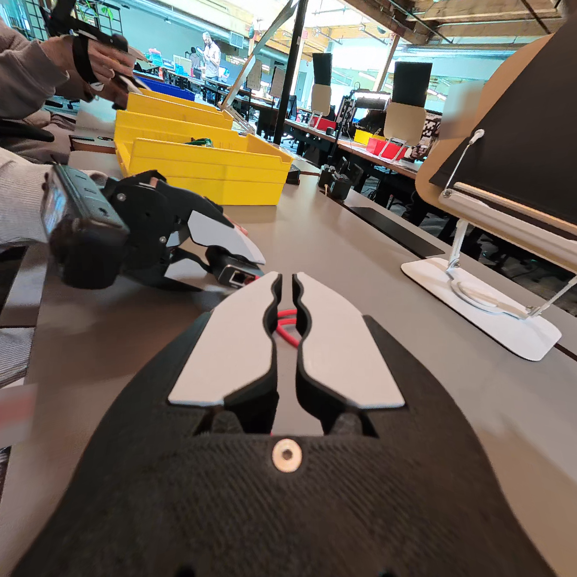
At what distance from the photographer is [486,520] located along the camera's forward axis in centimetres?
4.5

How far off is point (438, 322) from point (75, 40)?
0.874 m

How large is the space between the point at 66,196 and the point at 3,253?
127.6 cm

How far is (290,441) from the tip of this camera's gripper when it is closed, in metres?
0.101

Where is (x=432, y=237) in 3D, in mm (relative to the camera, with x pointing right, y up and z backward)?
(379, 134, -635)

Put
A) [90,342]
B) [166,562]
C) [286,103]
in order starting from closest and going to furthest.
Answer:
1. [166,562]
2. [90,342]
3. [286,103]

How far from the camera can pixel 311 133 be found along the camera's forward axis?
2.467m

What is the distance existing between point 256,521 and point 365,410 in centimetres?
3.5

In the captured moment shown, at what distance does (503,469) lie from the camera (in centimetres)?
19.8

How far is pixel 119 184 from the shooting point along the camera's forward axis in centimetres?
18.6

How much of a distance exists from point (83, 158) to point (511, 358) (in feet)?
2.686

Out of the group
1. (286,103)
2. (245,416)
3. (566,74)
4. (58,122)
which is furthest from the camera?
(286,103)

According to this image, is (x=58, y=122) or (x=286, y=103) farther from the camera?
(x=286, y=103)

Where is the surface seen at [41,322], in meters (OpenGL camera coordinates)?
(-0.209, -0.029, -0.205)

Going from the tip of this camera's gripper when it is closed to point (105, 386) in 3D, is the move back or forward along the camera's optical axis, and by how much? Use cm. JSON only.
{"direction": "forward", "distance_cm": 3.3}

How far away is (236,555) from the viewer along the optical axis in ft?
0.126

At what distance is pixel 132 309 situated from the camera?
0.778 feet

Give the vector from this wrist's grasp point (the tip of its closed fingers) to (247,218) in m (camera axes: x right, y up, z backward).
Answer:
(-0.078, 0.128, -0.320)

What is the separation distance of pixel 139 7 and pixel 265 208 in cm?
693.0

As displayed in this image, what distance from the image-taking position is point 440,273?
0.459 meters

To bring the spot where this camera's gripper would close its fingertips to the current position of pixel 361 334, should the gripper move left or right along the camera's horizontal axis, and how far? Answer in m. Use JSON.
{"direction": "right", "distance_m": 0.026}

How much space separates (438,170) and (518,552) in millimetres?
431

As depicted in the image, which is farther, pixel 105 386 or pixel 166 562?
pixel 105 386

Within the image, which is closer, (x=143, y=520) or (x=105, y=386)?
(x=143, y=520)

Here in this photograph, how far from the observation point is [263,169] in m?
0.468

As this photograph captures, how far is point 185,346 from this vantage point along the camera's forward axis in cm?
8.1

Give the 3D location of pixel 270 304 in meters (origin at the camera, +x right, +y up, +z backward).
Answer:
(-0.008, -0.007, -0.101)
